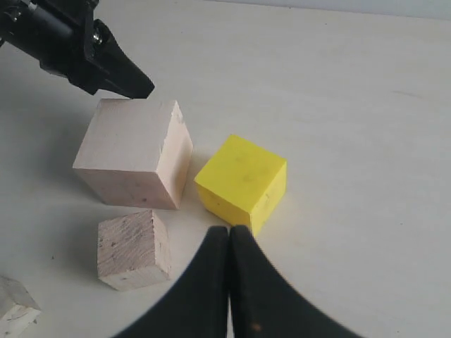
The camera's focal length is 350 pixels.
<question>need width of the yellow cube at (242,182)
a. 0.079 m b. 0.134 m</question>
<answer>a</answer>
